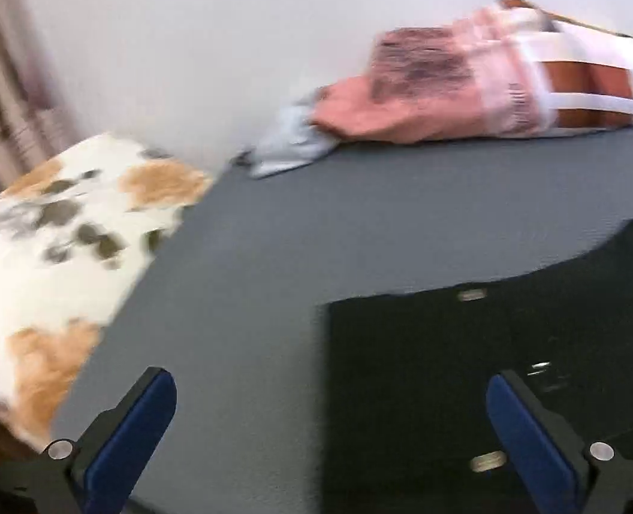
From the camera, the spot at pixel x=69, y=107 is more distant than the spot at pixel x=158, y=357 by four hundred two millimetres.
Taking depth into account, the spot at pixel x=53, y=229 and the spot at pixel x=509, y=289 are five hundred eighty-nine millimetres apart.
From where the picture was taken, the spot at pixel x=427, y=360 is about two hundred eight millimetres away.
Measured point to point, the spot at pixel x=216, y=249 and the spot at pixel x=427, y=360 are three hundred thirty-eight millimetres apart.
